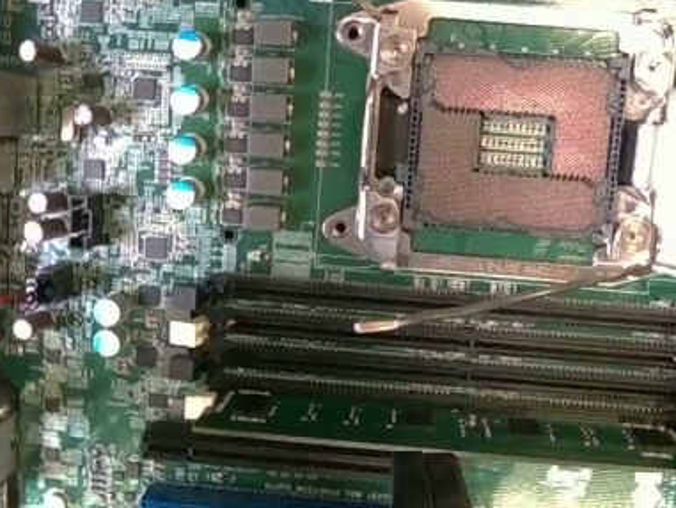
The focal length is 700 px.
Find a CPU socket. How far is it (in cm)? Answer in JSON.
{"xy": [508, 134], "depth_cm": 19.9}
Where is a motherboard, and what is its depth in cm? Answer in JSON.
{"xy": [332, 125], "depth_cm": 20.1}
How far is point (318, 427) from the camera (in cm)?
18.5
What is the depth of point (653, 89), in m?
0.192
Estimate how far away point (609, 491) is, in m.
0.209
